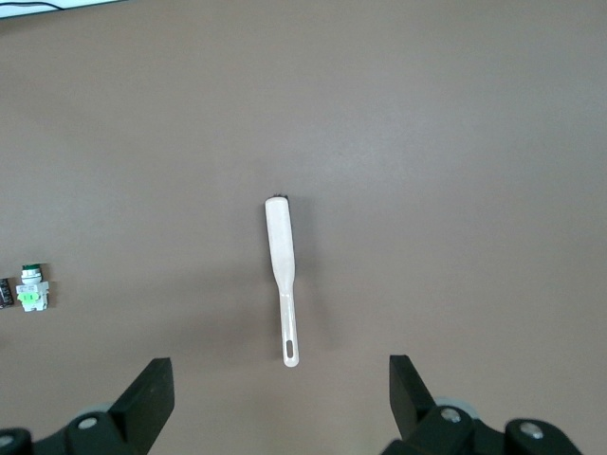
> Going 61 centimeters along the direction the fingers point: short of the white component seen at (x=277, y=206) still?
no
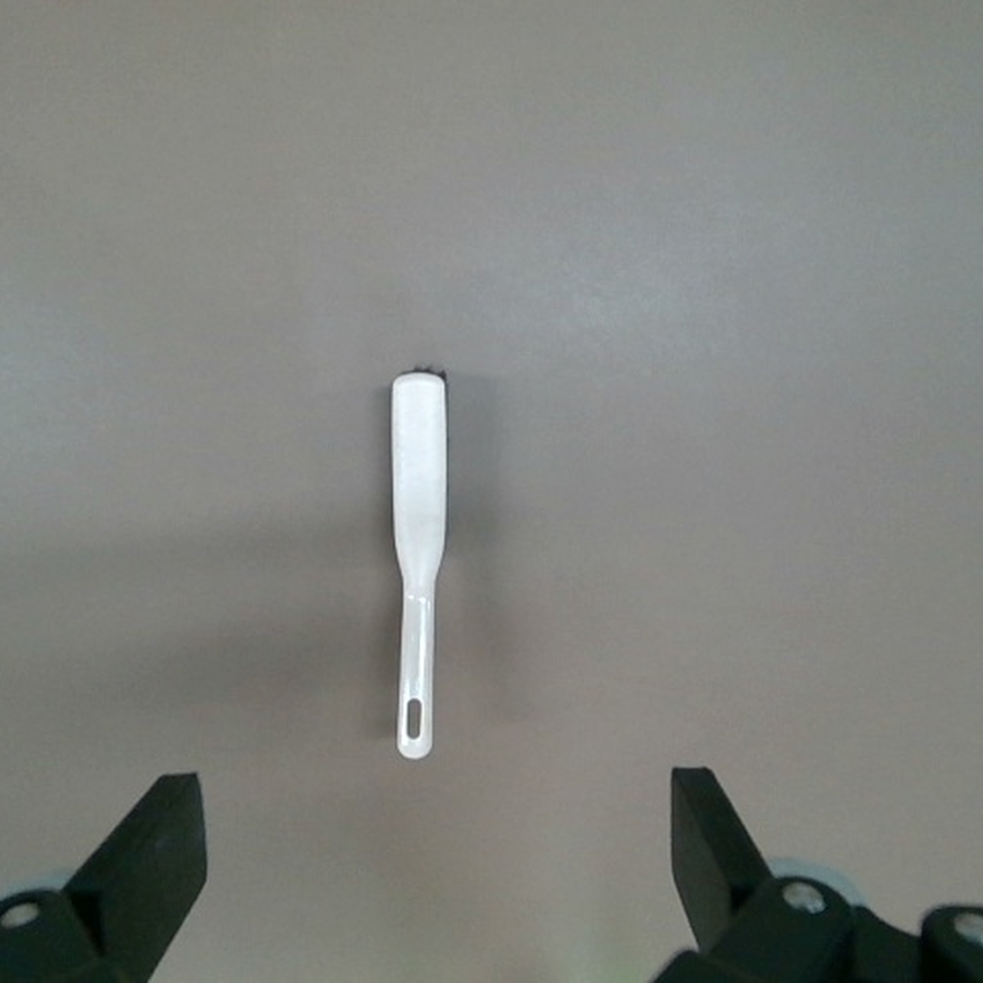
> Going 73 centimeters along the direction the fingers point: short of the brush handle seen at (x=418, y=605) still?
no
